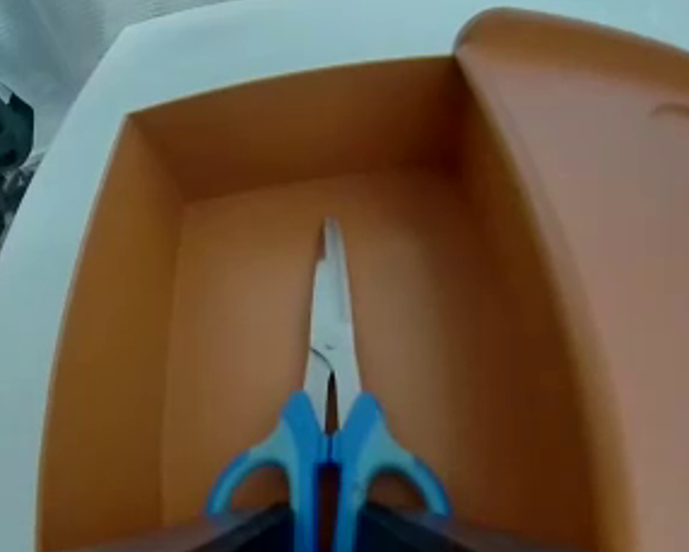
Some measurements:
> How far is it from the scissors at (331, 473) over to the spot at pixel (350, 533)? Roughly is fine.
2 cm
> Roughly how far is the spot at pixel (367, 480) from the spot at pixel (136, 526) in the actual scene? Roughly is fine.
8 cm
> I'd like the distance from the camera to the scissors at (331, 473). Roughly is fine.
11 cm
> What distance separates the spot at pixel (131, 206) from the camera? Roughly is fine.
13 cm
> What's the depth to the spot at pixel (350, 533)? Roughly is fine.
9 cm
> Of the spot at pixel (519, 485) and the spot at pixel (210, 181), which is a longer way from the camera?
the spot at pixel (210, 181)
